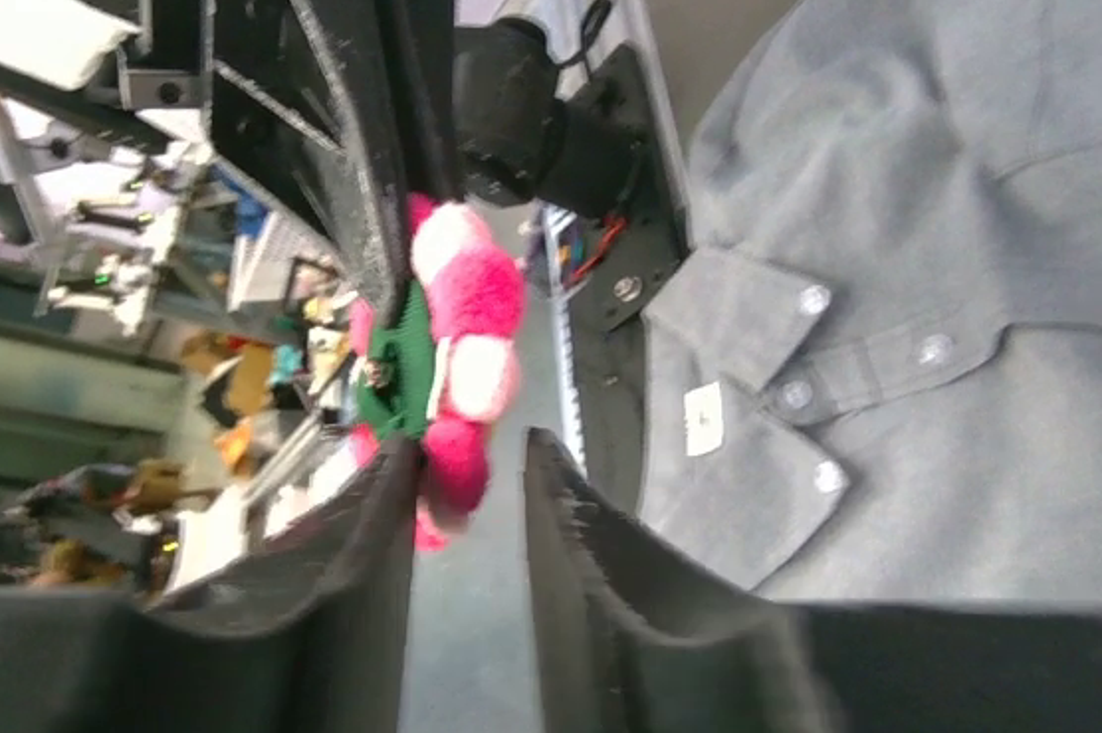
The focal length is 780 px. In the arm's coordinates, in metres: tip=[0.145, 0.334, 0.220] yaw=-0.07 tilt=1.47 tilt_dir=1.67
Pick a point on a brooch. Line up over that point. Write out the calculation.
Brooch: at (462, 329)
Spot straight below the gripper: (1014, 565)
Offset right in the image ≈ 0.022 m, ignoring height (the point only appears left of the landing spot because of the viewpoint)
Offset up in the image ≈ 0.009 m
Image right, in the arm's axes = (cos(yaw), sin(yaw)) = (cos(-0.07), sin(-0.07)) = (0.998, -0.070)
Image up, in the arm's axes = (-sin(yaw), cos(yaw)) = (0.070, 0.998)
Move = offset right · image right + offset up · image up = 0.022 · (0.998, -0.070) + 0.009 · (0.070, 0.998) = (0.023, 0.007) m
Target = tip + move = (0.145, 0.334) + (0.023, 0.007) = (0.168, 0.341) m
Length of the move = √(0.023² + 0.007²) = 0.024 m
Already lined up (within 0.02 m)? 0.024 ≥ 0.02, so no
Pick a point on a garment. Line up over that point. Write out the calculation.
Garment: at (908, 250)
Spot straight below the gripper: (1014, 565)
Offset right in the image ≈ -0.004 m
Offset up in the image ≈ 0.126 m
Image right, in the arm's axes = (cos(yaw), sin(yaw)) = (cos(-0.07), sin(-0.07)) = (0.998, -0.070)
Image up, in the arm's axes = (-sin(yaw), cos(yaw)) = (0.070, 0.998)
Move = offset right · image right + offset up · image up = -0.004 · (0.998, -0.070) + 0.126 · (0.070, 0.998) = (0.005, 0.126) m
Target = tip + move = (0.145, 0.334) + (0.005, 0.126) = (0.150, 0.460) m
Length of the move = √(0.005² + 0.126²) = 0.126 m
Already lined up (within 0.02 m)? 0.126 ≥ 0.02, so no
